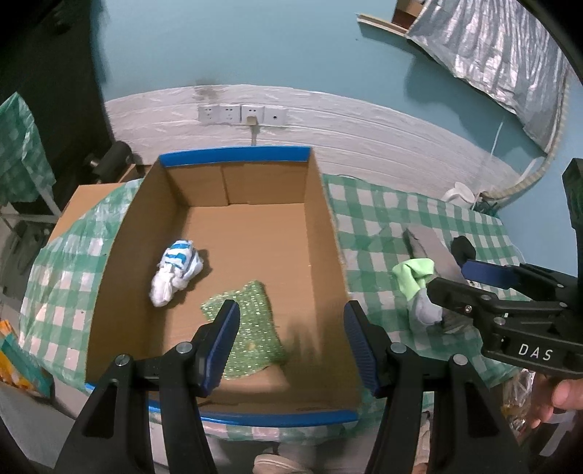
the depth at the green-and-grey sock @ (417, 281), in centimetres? 29.6 centimetres
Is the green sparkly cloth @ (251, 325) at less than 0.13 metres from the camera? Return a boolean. false
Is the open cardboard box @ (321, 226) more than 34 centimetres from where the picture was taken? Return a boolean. false
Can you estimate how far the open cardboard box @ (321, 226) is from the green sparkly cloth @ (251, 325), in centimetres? 13.6 centimetres
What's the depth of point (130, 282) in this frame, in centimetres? 20.7 centimetres
